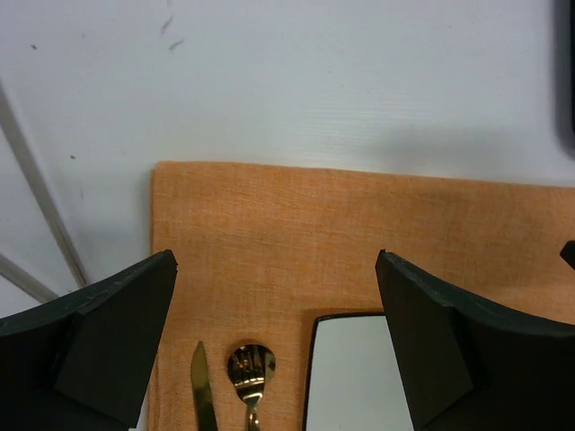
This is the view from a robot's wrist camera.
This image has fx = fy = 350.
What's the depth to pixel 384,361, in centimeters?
30.1 centimeters

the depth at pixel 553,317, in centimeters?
32.5 centimeters

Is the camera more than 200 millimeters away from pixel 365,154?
yes

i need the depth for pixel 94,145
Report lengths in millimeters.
280 millimeters

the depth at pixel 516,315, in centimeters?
7.9 centimeters

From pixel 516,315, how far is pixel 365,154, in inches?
9.5 inches

